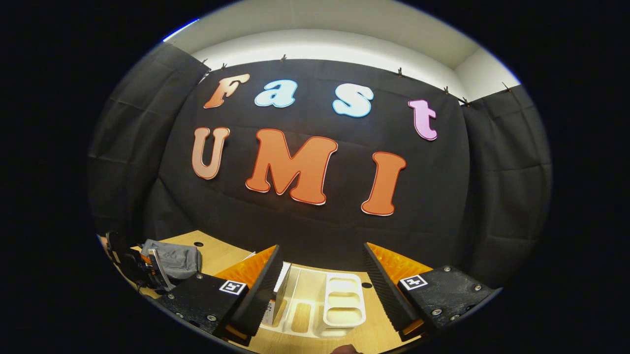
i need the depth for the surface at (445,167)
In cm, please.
Relative to the camera, the surface at (445,167) sits at a depth of 57.3 centimetres.
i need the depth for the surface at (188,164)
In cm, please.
Relative to the camera, the surface at (188,164) sits at a depth of 68.5 centimetres.
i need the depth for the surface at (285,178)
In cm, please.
Relative to the camera, the surface at (285,178) sits at a depth of 63.4 centimetres.
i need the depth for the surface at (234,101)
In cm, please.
Relative to the camera, the surface at (234,101) sits at a depth of 65.5 centimetres.
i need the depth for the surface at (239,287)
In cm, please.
Relative to the camera, the surface at (239,287) sits at a depth of 6.1 centimetres.
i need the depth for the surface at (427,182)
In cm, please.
Relative to the camera, the surface at (427,182) sits at a depth of 58.5 centimetres.
